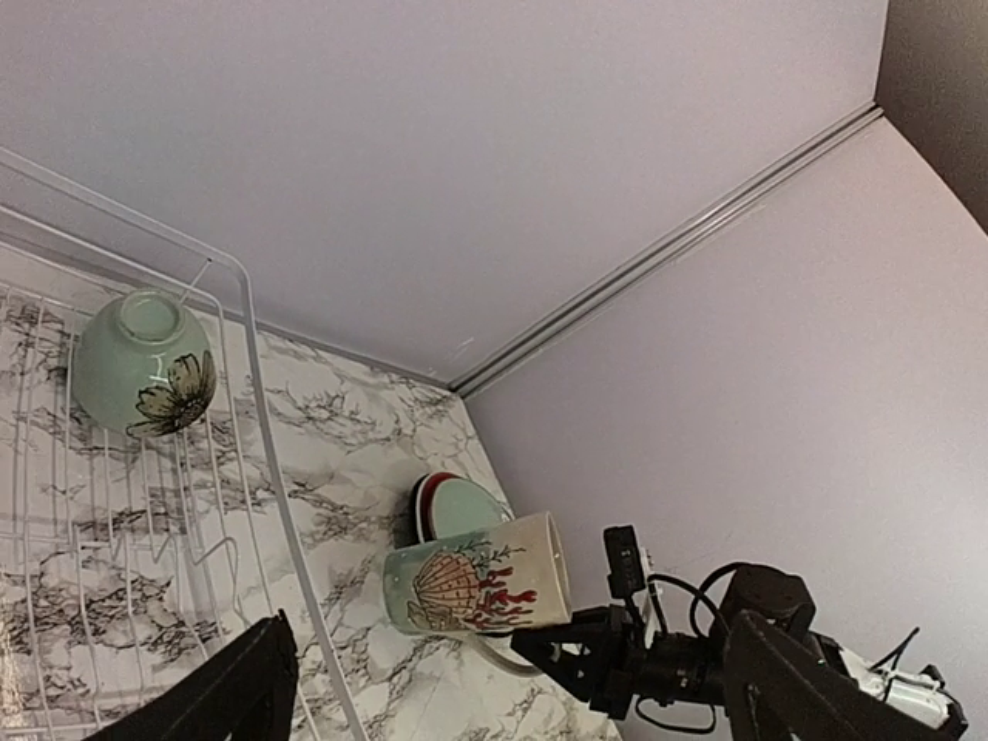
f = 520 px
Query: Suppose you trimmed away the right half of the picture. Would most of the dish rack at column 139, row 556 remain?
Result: yes
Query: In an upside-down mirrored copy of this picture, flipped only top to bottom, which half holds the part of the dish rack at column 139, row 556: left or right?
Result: left
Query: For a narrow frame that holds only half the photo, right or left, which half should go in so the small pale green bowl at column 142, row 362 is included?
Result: left
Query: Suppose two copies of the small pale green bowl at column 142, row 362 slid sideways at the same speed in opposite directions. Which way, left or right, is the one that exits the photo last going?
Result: right
